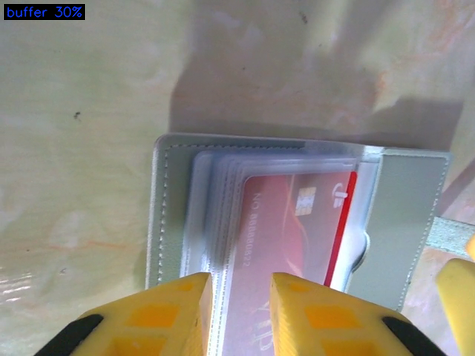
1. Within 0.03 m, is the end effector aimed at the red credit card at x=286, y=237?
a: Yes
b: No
a
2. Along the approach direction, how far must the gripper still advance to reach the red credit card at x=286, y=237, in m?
0.015 m.
